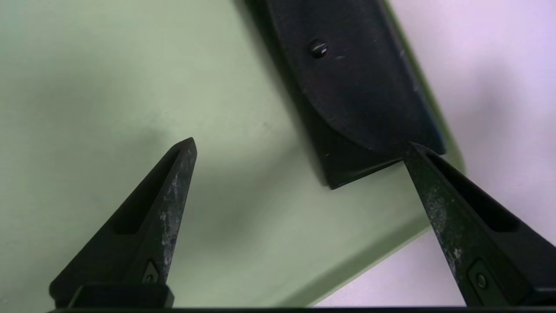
Depth estimate for point (313, 72), please. I need it in inches. Round it. Answer: 6
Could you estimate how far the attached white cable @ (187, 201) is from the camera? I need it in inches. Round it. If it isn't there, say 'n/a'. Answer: n/a
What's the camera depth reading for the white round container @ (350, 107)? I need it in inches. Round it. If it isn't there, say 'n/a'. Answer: n/a
